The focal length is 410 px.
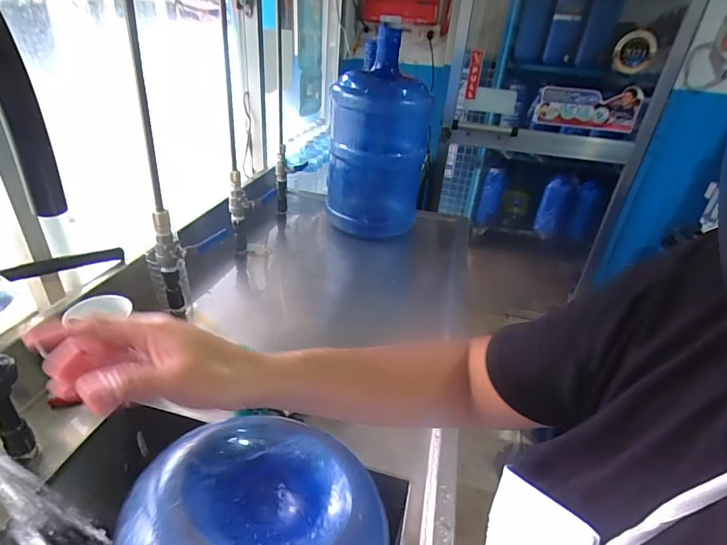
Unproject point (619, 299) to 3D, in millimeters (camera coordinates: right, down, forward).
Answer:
(163, 17, 260)

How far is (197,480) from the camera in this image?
398mm

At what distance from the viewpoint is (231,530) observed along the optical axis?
36.5cm

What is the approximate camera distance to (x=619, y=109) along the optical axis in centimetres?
176.5

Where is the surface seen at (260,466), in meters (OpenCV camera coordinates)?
(-0.113, 0.213, 0.450)

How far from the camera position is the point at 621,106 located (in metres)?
1.761

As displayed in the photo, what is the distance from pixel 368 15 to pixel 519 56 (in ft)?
3.847

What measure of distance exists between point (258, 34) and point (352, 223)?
2.024 feet

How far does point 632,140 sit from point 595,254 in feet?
1.867

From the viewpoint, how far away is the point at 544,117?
186.6 cm

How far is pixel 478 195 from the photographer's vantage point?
7.912 ft

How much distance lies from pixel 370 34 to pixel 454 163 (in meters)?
1.009

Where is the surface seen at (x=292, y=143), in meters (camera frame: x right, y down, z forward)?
(-0.225, -0.405, 1.288)

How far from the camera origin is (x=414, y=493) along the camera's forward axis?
0.524 metres

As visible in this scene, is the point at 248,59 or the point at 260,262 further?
the point at 248,59

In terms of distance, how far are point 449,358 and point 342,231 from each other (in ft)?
2.431

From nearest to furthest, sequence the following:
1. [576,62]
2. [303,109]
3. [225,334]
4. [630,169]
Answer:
[225,334] → [303,109] → [630,169] → [576,62]

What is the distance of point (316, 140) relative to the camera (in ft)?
4.321

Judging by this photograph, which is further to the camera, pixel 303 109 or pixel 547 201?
pixel 547 201

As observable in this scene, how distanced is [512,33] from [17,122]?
2811 millimetres

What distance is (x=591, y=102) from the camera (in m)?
1.797

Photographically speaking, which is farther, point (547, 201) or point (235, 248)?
point (547, 201)

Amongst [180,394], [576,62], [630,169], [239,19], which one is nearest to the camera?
[180,394]
